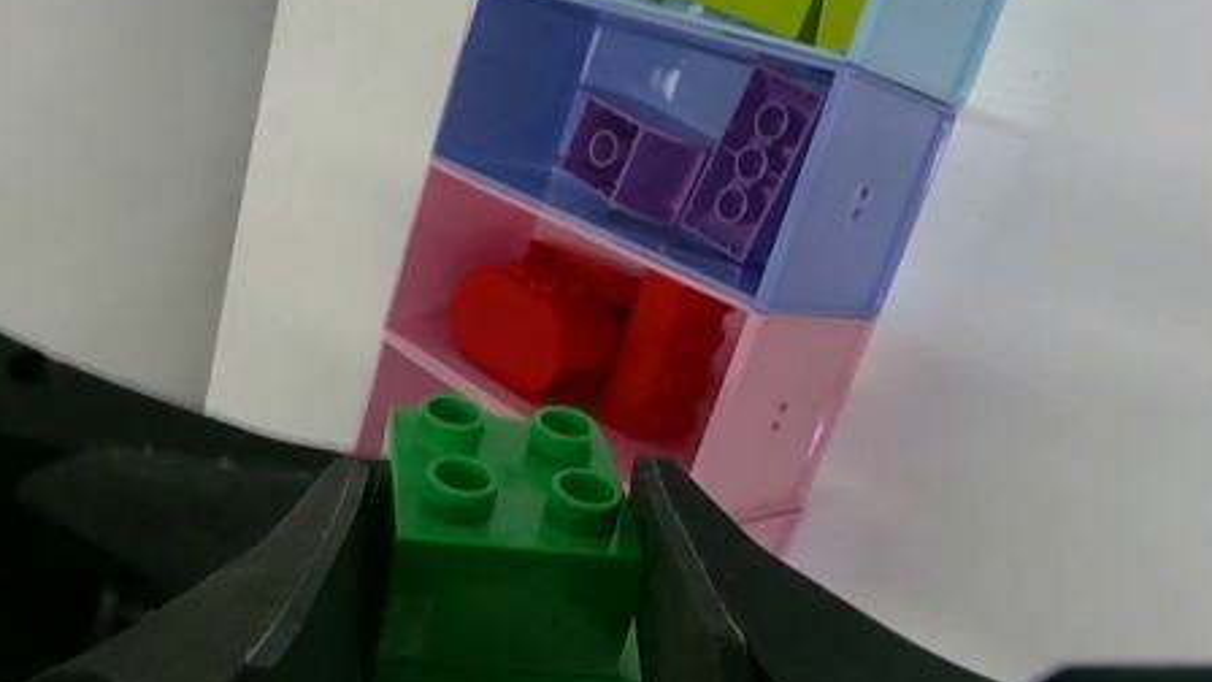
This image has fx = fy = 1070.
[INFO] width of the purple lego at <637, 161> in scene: 0.033 m
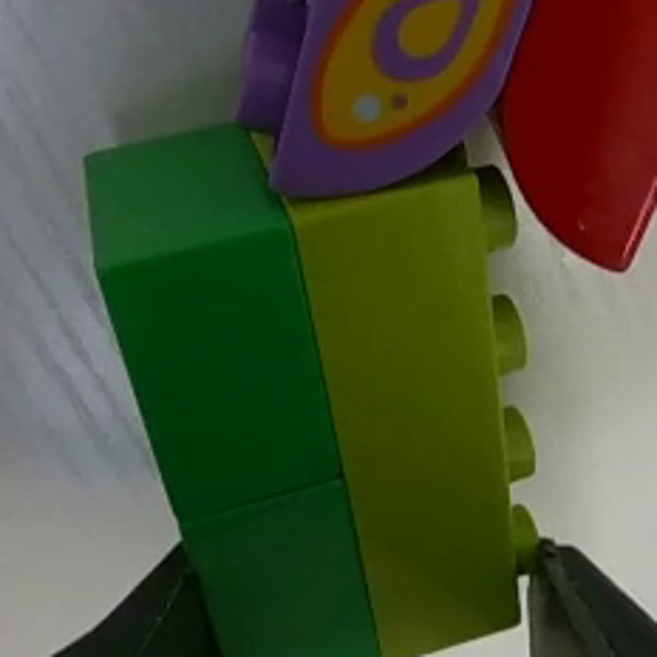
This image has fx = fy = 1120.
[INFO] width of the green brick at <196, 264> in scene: 0.018 m
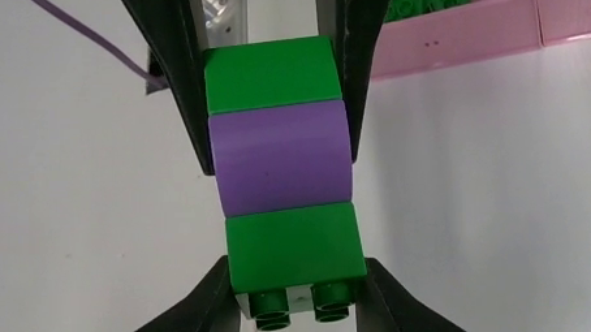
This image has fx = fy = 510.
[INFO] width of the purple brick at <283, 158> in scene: 0.031 m
